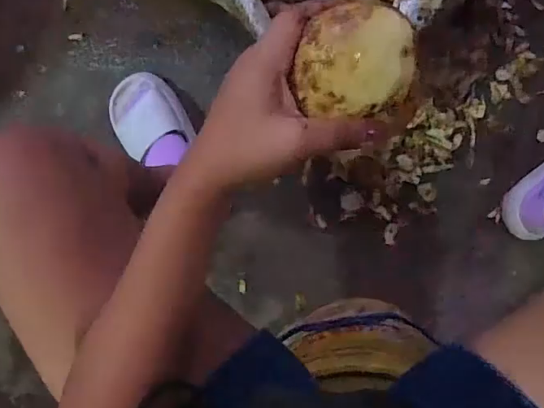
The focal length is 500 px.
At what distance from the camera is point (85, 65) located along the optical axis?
2.640 feet

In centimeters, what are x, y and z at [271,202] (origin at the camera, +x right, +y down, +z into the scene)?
(-0.1, -0.2, 78.7)

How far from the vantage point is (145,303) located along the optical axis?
0.296 metres

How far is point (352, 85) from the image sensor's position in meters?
0.282

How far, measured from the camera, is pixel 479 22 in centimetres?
69.8

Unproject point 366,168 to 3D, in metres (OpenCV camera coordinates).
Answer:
(0.143, -0.054, 0.754)

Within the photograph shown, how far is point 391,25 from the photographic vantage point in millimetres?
274

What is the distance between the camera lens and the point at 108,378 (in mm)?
286

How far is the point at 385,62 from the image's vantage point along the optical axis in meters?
0.279

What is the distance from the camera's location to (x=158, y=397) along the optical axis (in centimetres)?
32.0

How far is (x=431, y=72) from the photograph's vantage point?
72.1 centimetres
